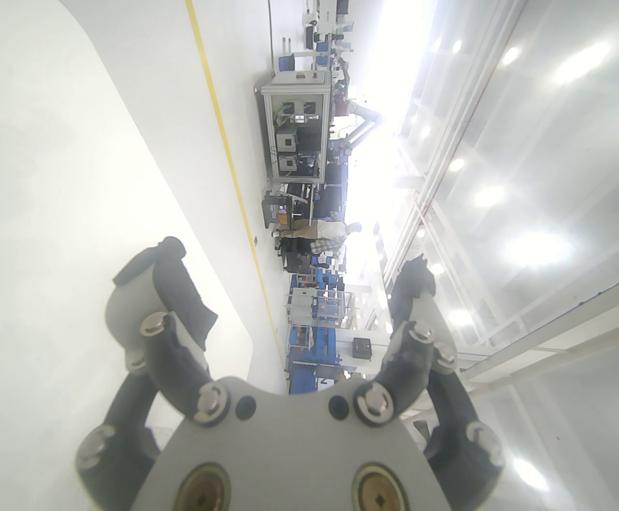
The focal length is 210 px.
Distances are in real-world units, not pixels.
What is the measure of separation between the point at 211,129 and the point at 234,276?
4.698 ft

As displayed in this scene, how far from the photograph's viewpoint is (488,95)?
6.449 metres

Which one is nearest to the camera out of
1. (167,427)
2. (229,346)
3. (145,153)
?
(145,153)

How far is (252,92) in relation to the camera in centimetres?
257.7

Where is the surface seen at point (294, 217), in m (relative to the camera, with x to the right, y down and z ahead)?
(-0.051, -0.626, 3.773)

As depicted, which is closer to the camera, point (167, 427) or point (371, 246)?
point (167, 427)

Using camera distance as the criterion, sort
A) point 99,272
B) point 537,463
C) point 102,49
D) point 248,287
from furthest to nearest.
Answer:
1. point 537,463
2. point 248,287
3. point 102,49
4. point 99,272

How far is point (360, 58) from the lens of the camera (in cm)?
797.8

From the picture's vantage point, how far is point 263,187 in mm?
3266

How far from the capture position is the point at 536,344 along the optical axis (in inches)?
195.02

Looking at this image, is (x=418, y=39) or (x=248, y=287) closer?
(x=248, y=287)

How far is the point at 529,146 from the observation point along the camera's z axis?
5.421 m

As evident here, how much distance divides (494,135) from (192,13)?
8303mm

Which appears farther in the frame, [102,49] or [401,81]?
[401,81]

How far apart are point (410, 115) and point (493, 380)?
31.829 ft

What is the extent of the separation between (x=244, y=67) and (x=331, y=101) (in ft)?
3.492

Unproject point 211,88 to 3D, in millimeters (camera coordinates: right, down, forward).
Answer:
(-686, -1315, 1718)

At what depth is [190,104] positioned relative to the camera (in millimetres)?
1473

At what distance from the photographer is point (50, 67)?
0.657 feet

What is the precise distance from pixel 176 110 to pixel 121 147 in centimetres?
141.2

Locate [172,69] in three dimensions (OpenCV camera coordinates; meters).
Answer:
(-0.746, -1.100, 1.290)

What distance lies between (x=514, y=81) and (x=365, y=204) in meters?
5.051

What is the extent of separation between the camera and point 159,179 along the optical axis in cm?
34.3
